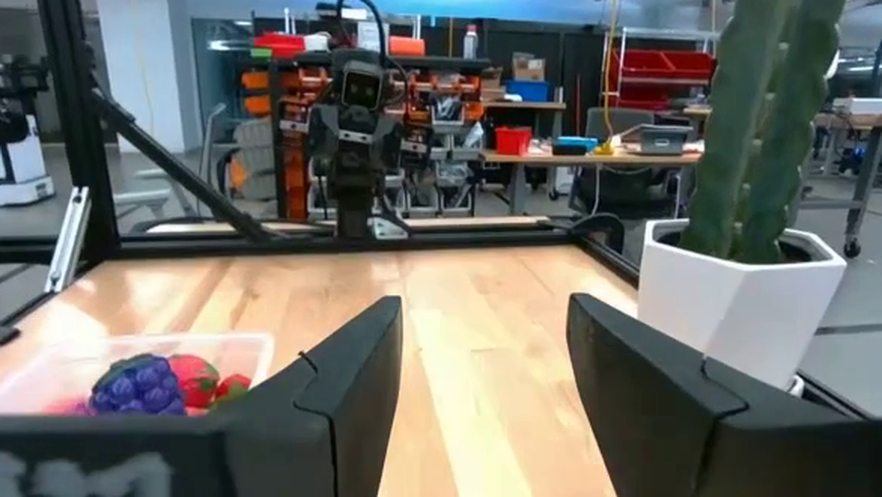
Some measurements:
gripper translation to the large red strawberry seen at [199, 377]: 0.178 m to the left / 0.160 m down / 0.186 m forward.
